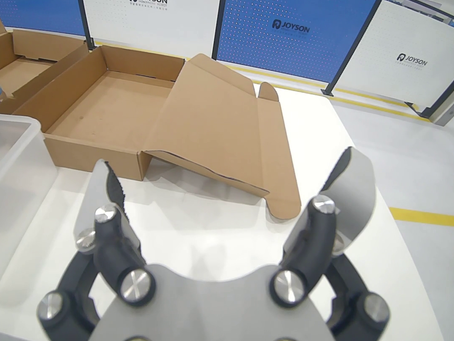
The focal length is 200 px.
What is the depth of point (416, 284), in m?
0.269
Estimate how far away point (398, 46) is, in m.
2.023
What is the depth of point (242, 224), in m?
0.297
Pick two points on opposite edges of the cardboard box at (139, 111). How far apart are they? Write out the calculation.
Physical span ≈ 48.0 cm
Endpoints: (42, 89), (289, 147)
Span in pixels = √((289 - 42)² + (147 - 89)²) = 254 px
